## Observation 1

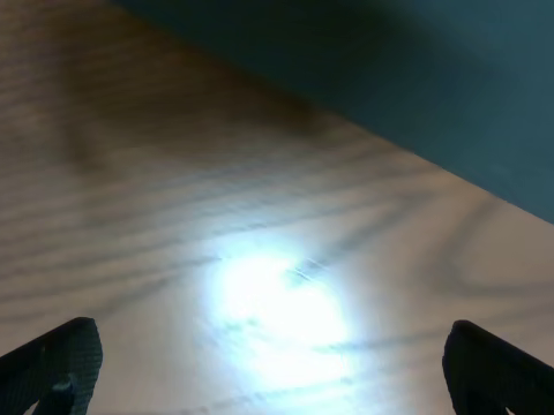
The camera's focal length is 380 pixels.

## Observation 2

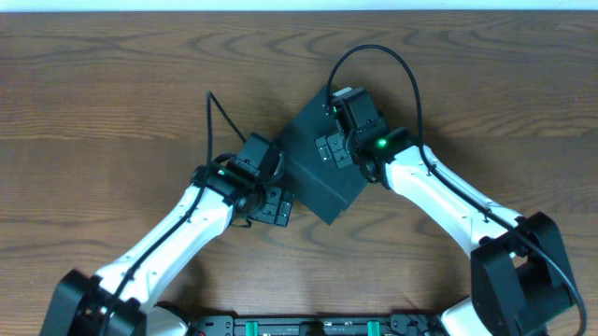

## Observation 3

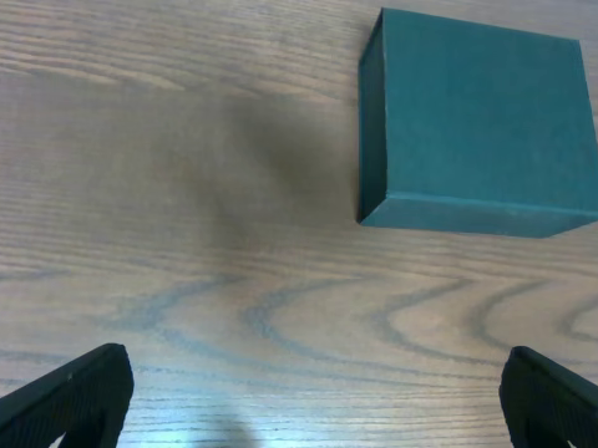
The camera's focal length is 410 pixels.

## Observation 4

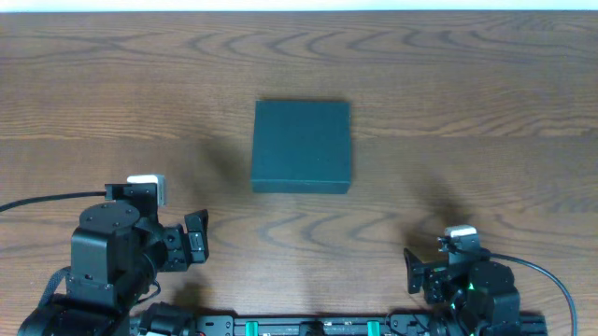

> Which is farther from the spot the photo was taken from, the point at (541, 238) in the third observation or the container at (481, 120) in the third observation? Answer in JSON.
{"estimate": "point at (541, 238) in the third observation"}
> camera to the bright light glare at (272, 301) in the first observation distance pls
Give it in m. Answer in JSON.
{"estimate_m": 0.170}
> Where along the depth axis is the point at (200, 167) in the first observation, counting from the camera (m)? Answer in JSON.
{"estimate_m": 0.150}
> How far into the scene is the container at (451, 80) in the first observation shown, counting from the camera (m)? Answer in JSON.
{"estimate_m": 0.156}
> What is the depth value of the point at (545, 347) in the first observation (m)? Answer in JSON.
{"estimate_m": 0.203}
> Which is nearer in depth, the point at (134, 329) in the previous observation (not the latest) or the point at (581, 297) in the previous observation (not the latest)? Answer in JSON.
{"estimate": "point at (134, 329) in the previous observation (not the latest)"}
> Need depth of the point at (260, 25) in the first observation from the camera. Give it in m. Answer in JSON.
{"estimate_m": 0.140}
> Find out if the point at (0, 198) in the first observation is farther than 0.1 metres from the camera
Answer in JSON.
{"estimate": true}
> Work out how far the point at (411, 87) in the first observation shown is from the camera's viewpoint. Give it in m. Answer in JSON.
{"estimate_m": 0.154}
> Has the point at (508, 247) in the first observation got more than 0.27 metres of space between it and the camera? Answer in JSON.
{"estimate": false}
